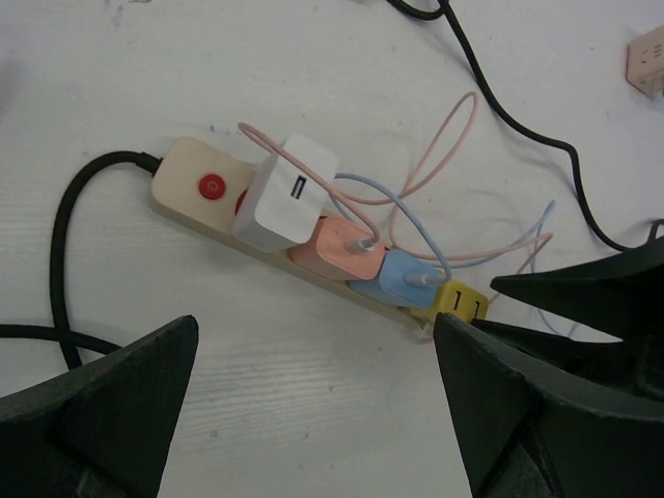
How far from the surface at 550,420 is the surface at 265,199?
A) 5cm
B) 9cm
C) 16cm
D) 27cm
C
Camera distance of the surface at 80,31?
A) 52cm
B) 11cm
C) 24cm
C
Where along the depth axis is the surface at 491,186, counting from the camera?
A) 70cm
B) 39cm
B
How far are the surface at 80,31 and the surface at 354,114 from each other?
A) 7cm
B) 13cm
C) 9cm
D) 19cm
D
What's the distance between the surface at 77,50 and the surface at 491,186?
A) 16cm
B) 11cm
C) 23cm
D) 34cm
D
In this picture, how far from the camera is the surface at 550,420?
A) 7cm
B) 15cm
A
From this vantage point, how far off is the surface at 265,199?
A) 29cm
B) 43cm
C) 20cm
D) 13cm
C
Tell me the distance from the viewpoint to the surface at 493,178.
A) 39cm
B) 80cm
A
